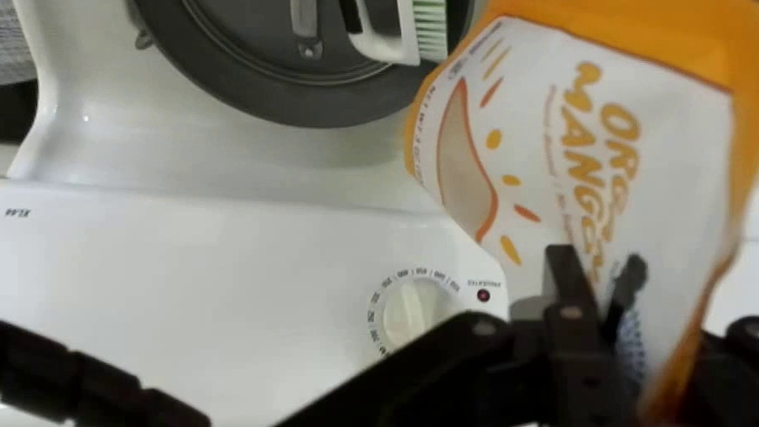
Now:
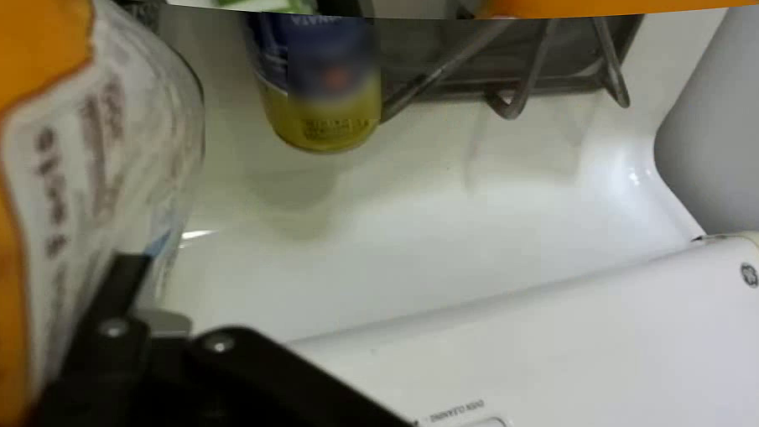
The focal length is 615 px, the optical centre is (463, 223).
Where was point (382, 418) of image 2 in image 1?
on the gripper
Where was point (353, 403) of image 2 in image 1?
on the gripper
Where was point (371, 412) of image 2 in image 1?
on the gripper
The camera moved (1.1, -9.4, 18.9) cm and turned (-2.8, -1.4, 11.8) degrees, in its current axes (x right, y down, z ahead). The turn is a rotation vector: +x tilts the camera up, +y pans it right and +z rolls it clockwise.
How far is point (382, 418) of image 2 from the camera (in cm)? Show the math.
In image 1: it moves with the camera, so can't triangulate
Depth ≈ 9.5 cm
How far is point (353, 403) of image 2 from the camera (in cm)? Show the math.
In image 1: it moves with the camera, so can't triangulate
Depth ≈ 9.8 cm
